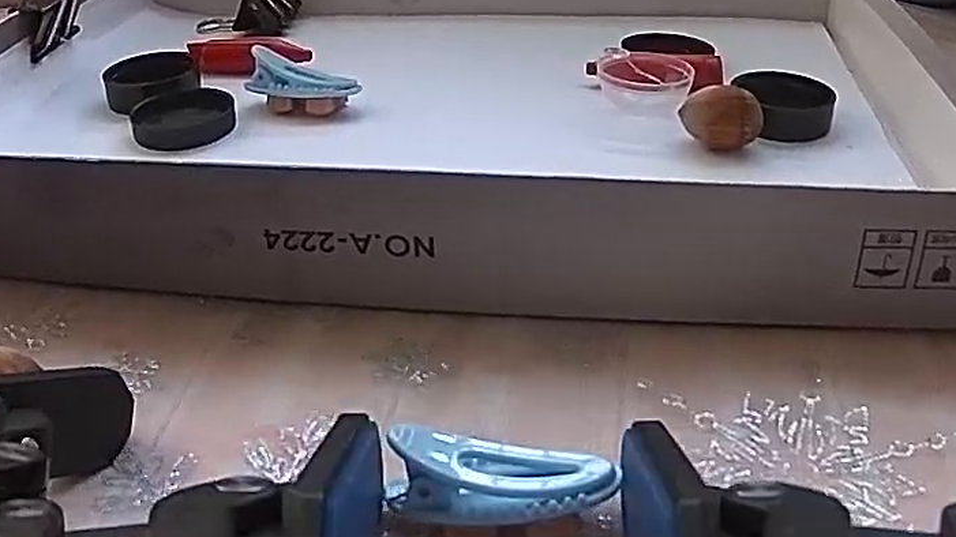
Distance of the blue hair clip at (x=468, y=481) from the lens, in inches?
Approximately 6 in.

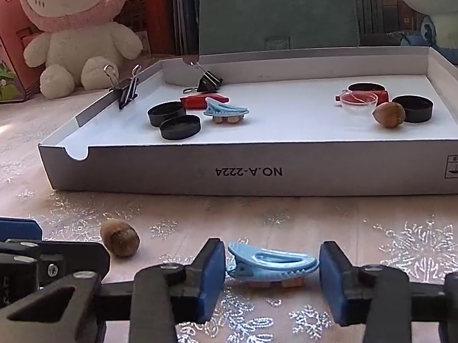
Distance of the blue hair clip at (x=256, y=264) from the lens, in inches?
Approximately 6 in.

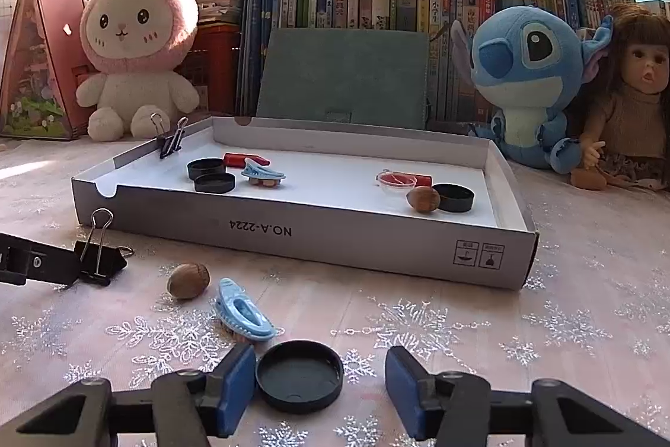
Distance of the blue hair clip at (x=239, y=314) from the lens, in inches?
Approximately 8 in.

